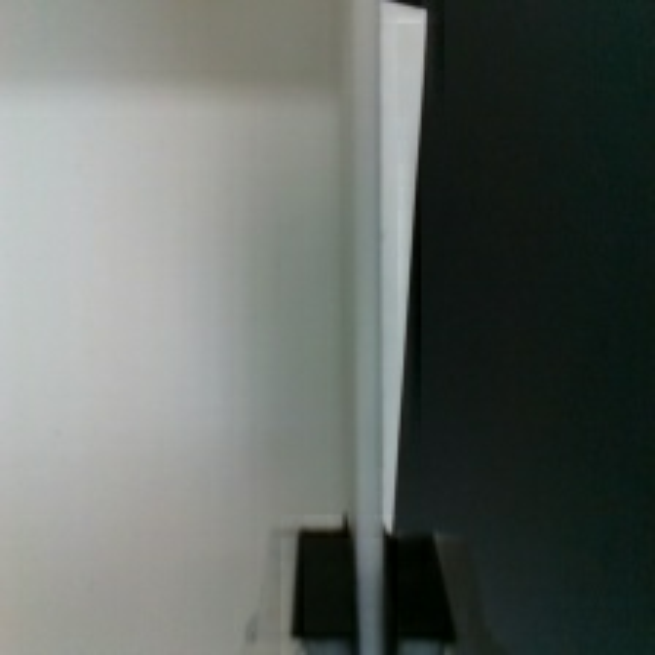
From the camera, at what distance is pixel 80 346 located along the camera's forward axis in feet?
0.477

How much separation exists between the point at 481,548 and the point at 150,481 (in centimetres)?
14.7

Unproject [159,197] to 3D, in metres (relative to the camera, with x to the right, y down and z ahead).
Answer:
(-0.053, -0.022, 0.143)

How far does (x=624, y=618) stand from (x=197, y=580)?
205mm

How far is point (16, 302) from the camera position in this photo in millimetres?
144

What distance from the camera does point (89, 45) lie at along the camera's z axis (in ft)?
0.456

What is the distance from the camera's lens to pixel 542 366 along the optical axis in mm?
211

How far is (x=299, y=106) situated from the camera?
144mm

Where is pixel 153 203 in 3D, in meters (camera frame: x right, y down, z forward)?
(-0.055, -0.021, 0.143)

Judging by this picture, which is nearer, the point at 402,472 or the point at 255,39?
the point at 255,39

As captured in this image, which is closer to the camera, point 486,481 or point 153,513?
point 153,513

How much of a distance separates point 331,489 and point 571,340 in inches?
4.98

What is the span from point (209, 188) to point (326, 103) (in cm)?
3.9

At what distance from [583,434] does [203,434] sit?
0.563ft

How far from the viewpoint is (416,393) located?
20.6 centimetres

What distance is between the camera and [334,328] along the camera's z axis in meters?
0.148

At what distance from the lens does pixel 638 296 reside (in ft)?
0.694

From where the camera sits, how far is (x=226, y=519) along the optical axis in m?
0.151

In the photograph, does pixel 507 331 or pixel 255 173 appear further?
pixel 507 331

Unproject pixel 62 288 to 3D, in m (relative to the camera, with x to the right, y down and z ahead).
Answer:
(-0.084, -0.006, 0.144)

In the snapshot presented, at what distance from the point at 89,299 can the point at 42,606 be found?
0.196ft
